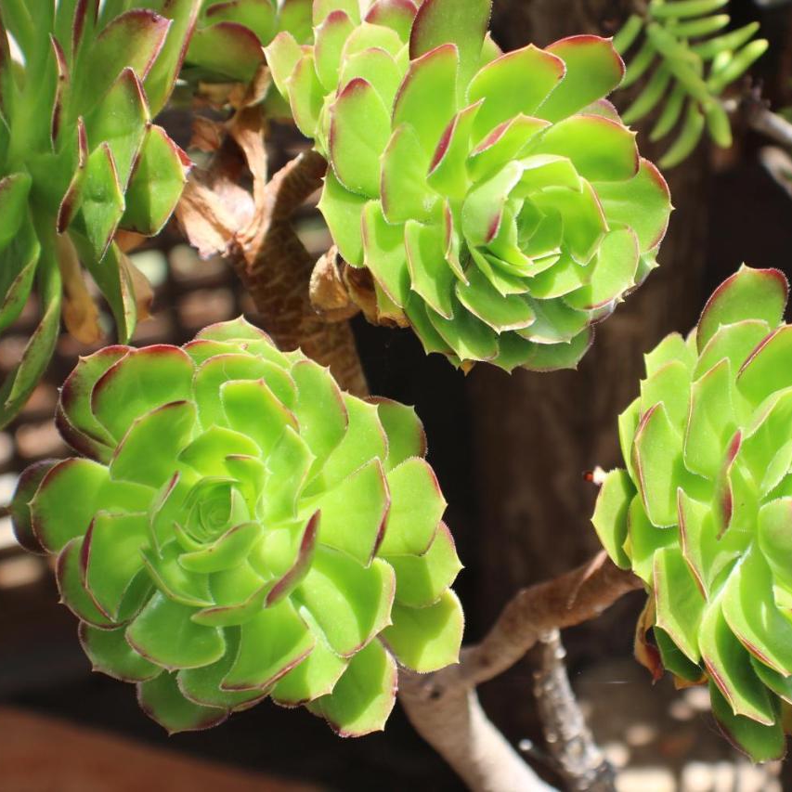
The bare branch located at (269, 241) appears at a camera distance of fifty centimetres.
